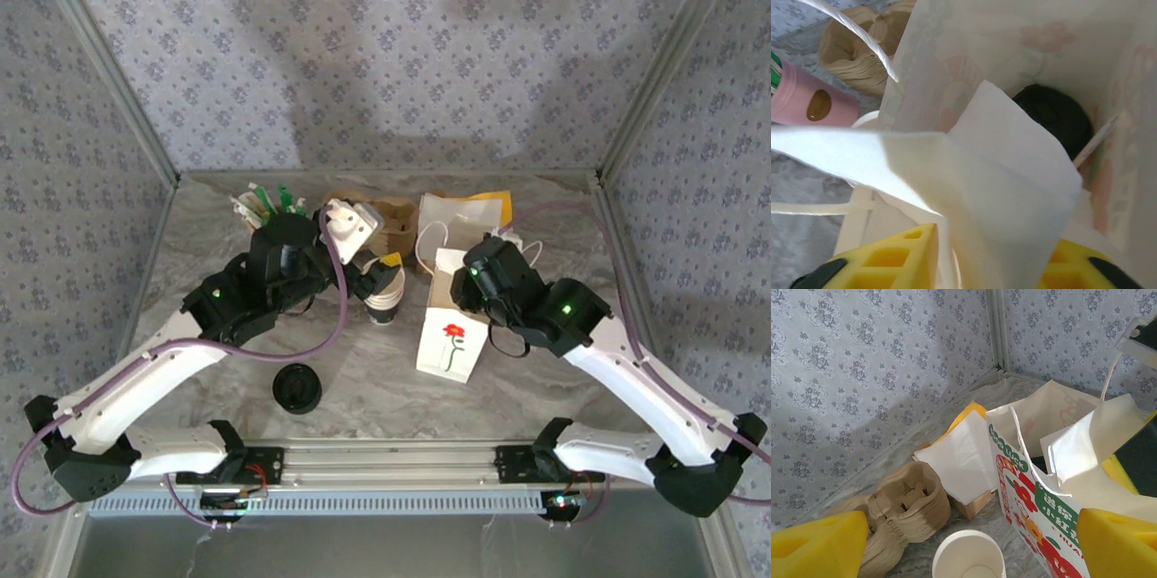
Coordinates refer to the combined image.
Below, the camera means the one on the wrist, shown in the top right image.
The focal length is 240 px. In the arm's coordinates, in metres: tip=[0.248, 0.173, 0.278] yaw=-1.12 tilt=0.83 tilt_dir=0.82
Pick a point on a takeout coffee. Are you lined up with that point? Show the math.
Takeout coffee: pixel (1051, 115)
Spot straight below the gripper: (1036, 224)
Gap right in the picture ≈ 0.038 m
Gap up in the picture ≈ 0.095 m
Picture right, in the arm's axes = (cos(yaw), sin(yaw)) = (cos(-1.12), sin(-1.12)) = (0.436, -0.900)
Picture up, in the arm's axes = (-sin(yaw), cos(yaw)) = (0.900, 0.436)
Move = gap right * picture right + gap up * picture up = 0.038 * (0.436, -0.900) + 0.095 * (0.900, 0.436) = (0.102, 0.007) m
Target = tip + move = (0.248, 0.173) + (0.102, 0.007) = (0.350, 0.180) m
Distance to move = sqrt(0.102^2 + 0.007^2) = 0.102 m
Lined up (within 0.02 m)? 0.102 >= 0.02, so no
